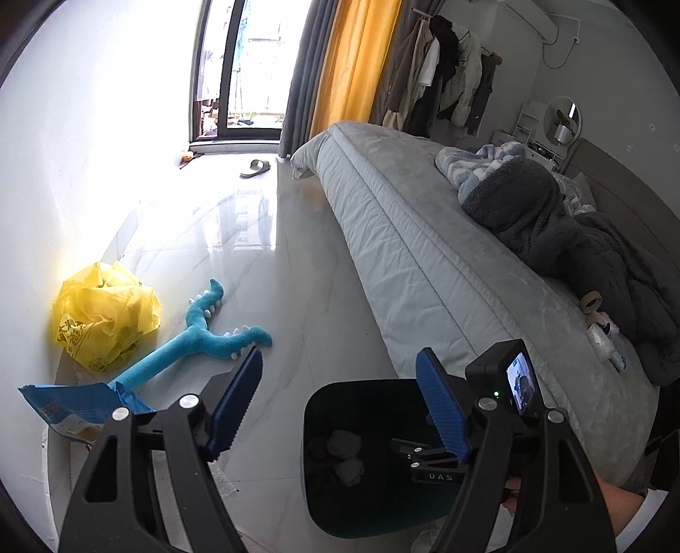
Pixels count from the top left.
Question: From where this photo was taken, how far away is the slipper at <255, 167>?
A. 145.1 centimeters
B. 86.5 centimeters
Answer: A

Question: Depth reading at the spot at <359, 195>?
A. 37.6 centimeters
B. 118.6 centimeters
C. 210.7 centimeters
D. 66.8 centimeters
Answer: D

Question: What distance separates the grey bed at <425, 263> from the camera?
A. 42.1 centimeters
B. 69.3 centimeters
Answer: A

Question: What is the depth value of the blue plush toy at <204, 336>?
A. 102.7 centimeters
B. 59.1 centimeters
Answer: B

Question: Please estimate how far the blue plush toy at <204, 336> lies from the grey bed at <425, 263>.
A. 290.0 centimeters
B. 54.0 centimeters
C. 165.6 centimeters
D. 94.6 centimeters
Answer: B

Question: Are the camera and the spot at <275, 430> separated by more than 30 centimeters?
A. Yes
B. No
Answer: A

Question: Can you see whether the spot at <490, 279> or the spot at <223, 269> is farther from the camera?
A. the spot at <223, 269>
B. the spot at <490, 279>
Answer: A

